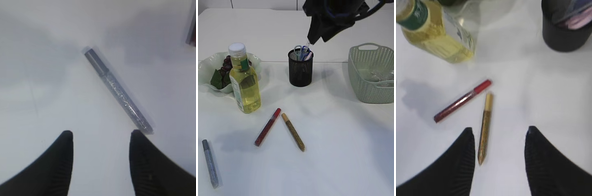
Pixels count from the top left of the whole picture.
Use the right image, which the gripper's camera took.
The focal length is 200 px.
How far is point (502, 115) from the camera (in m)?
0.36
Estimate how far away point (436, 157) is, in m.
0.38
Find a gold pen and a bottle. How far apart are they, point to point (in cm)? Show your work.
Gold pen: pixel (485, 126), depth: about 35.4 cm
Bottle: pixel (434, 34), depth: about 26.9 cm
Difference across the image: about 15.1 cm
Depth difference = 35.4 - 26.9 = 8.5 cm
Distance = sqrt(difference across the image^2 + depth difference^2) = sqrt(15.1^2 + 8.5^2) = 17.3 cm
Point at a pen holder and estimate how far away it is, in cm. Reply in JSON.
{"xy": [572, 24], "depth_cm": 25.9}
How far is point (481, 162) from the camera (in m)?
0.35
